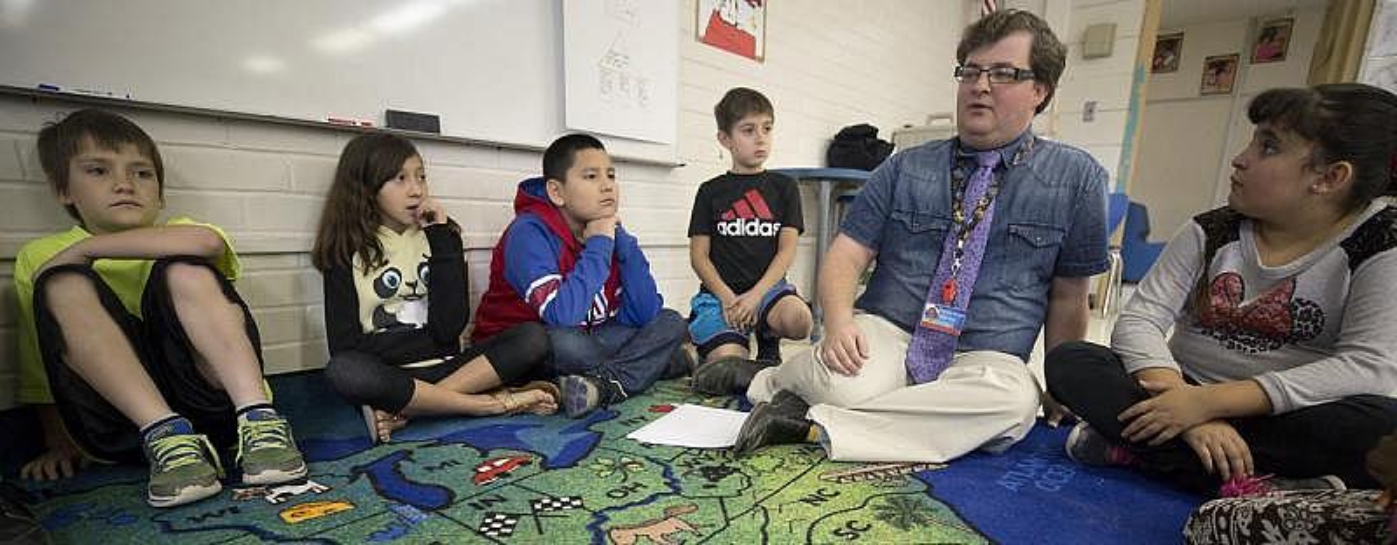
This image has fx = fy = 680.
Quick check: width of the green and black sneaker seen at column 180, row 465? In metres, please. Roughly is fine. Answer in JSON. -> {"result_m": 0.1}
Looking at the man with glasses, how wide is it? In metres, please. Roughly is fine. Answer in JSON. -> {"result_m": 0.5}
Ignore everything else; how wide is the boy in neon green shirt seen at column 140, row 327? In metres, please. Roughly is fine. Answer in JSON. -> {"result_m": 0.4}
Could you tell me whether the boy in black adidas shirt seen at column 744, row 252 would fit into a gap 0.2 m wide? Answer in JSON. -> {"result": false}
Which lies at a shorter distance from the camera: the boy in red and blue hoodie seen at column 584, row 282 or the lanyard? Answer in JSON. -> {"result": "lanyard"}
